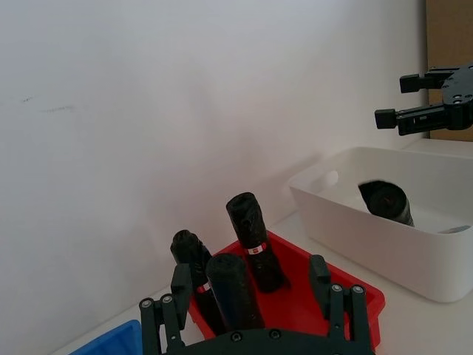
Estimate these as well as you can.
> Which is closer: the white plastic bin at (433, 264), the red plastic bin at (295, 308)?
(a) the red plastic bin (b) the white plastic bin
b
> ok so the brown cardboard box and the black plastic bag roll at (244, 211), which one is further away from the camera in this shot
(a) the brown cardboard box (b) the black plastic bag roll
a
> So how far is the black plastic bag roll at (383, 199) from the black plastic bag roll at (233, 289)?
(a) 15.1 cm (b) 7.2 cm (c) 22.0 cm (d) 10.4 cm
c
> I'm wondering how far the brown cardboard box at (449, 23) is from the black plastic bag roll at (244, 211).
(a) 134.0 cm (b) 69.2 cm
b
